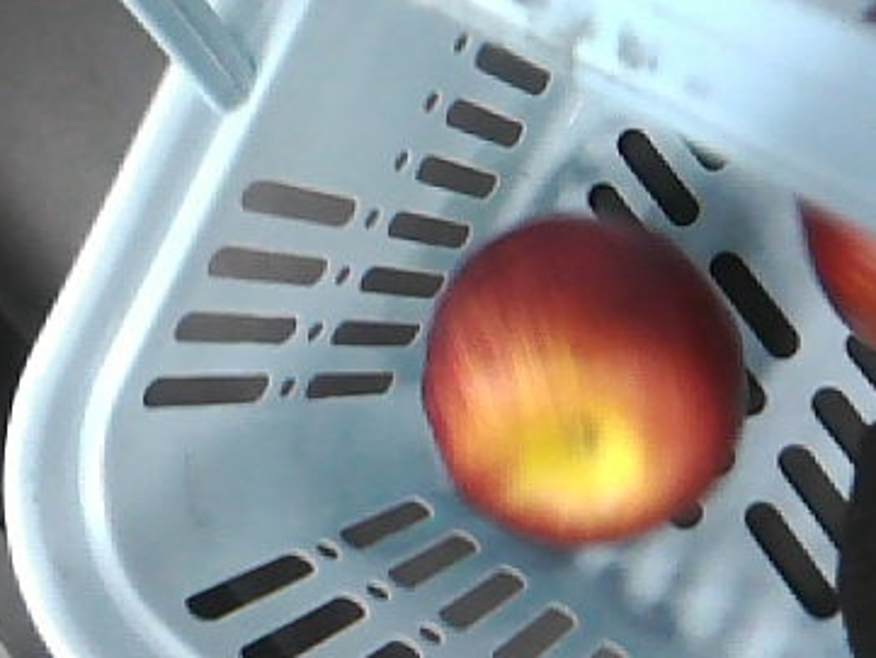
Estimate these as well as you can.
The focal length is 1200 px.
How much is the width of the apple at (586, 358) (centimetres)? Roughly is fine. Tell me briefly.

The apple at (586, 358) is roughly 8 centimetres across.

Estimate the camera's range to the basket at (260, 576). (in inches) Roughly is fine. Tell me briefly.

The basket at (260, 576) is at a depth of 11 inches.

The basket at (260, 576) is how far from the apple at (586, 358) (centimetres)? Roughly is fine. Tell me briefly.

The distance separating the apple at (586, 358) and the basket at (260, 576) is roughly 9 centimetres.

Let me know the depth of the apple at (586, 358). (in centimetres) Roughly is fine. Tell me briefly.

The depth of the apple at (586, 358) is 27 centimetres.

